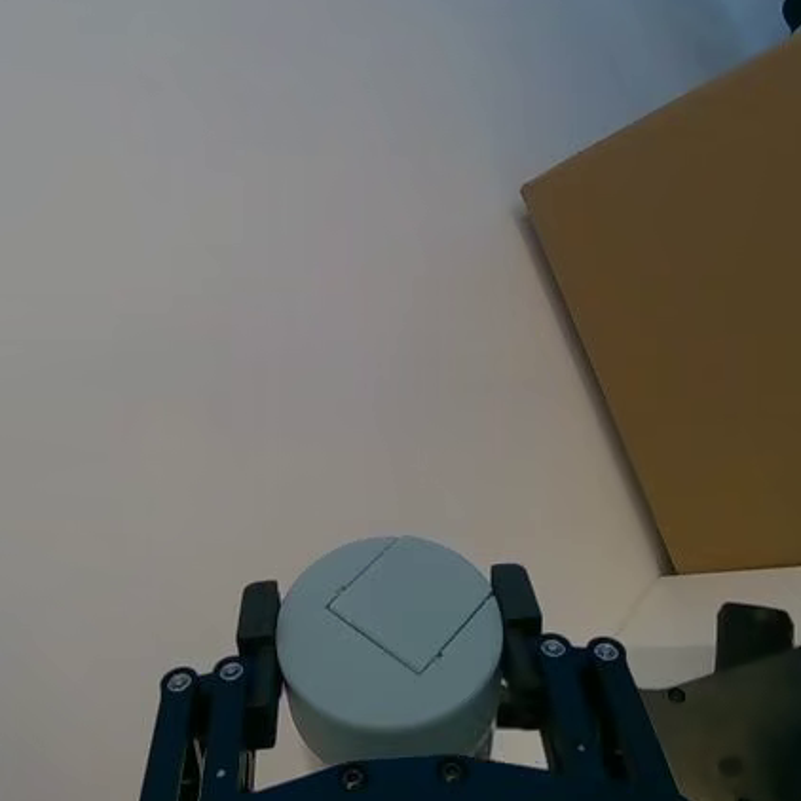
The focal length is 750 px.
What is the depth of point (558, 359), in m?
0.909
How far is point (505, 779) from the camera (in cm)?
11.4
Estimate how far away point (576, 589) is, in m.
0.800
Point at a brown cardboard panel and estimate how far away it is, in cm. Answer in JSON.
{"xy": [771, 333], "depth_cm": 76.6}
